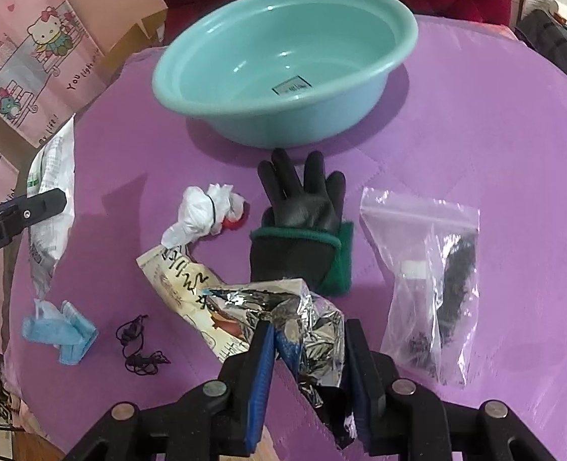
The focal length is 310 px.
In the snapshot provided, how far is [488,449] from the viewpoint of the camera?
0.045 metres

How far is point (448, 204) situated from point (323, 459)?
0.217m

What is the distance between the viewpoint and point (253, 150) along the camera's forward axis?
31.8cm

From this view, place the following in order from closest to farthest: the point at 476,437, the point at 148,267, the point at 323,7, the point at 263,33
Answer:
the point at 476,437
the point at 148,267
the point at 323,7
the point at 263,33

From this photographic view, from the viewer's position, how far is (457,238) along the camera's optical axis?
0.648 ft

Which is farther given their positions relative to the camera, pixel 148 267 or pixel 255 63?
pixel 255 63

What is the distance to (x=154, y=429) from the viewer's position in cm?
6.4

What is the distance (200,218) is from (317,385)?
0.624 feet

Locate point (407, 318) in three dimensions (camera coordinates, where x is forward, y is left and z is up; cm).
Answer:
(19.1, -8.4, -5.9)

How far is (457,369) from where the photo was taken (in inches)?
6.60

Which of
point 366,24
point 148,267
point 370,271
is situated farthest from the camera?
point 366,24

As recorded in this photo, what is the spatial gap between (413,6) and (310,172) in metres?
0.934

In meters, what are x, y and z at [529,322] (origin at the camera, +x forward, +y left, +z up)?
(0.171, -0.183, -0.067)

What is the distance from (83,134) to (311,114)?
42.0 cm

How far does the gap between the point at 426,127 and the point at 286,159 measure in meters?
0.145

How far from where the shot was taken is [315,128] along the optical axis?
0.259 metres

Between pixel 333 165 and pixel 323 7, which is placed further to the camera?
pixel 323 7

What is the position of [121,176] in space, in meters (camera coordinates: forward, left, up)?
(0.355, 0.208, 0.071)

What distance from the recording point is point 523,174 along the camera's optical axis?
8.74 inches

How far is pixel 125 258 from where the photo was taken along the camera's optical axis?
0.297 metres

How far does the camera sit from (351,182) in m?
0.268

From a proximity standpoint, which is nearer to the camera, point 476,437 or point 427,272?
point 476,437

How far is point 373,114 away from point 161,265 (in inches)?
10.02
